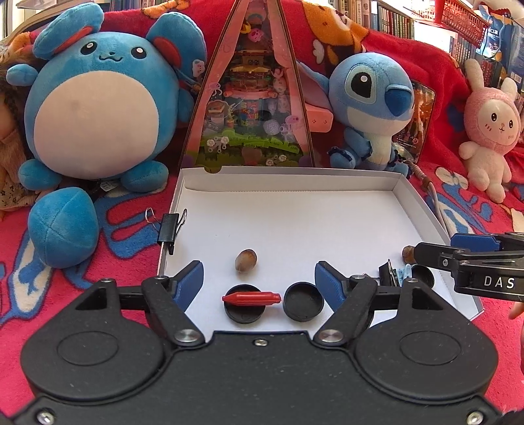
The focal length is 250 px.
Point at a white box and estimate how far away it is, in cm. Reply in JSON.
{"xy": [353, 220], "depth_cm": 28.0}
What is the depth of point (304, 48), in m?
0.320
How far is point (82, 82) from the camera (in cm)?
16.9
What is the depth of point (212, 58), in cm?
22.2
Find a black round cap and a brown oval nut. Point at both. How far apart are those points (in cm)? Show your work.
Black round cap: at (303, 298), depth ≈ 19.4 cm
Brown oval nut: at (246, 260), depth ≈ 21.0 cm
Offset across the image ≈ 5.7 cm
Depth offset = 21.0 - 19.4 = 1.6 cm
Total distance = √(offset across the image² + depth offset²) = √(5.7² + 1.6²) = 5.9 cm
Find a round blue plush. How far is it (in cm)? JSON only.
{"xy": [62, 222], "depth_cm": 16.5}
